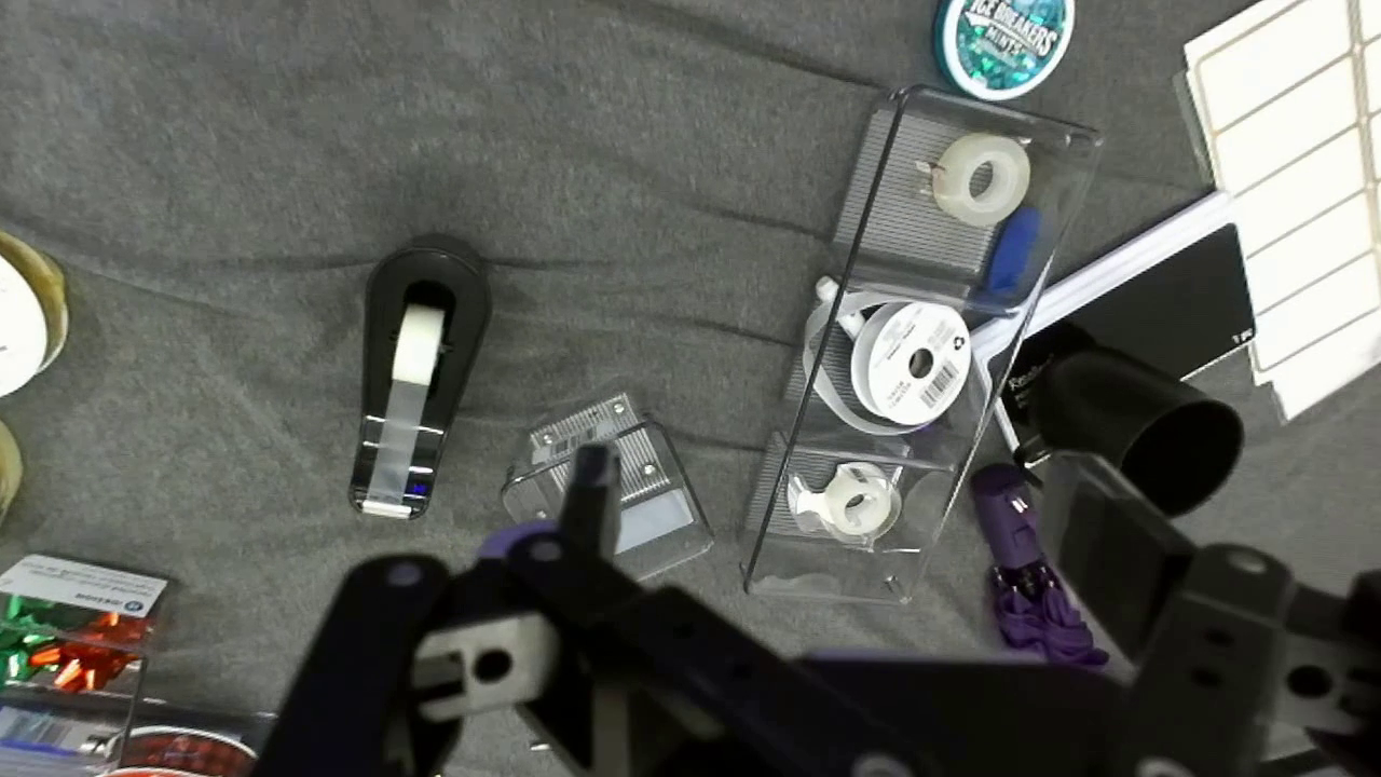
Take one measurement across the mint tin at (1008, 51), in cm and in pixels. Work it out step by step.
True size ≈ 7.6 cm
Opposite edges: (935, 51), (1065, 51)
Apparent size = 1065 − 935 = 130 px
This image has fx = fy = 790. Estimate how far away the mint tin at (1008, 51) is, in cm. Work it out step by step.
Distance = focal length × true size / apparent size = 790 × 7.6 / 130 = 46.2 cm
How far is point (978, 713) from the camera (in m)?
0.087
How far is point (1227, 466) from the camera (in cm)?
46.7
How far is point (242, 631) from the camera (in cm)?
55.5
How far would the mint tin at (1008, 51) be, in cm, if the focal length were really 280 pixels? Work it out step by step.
Distance = focal length × true size / apparent size = 280 × 7.6 / 130 = 16.4 cm
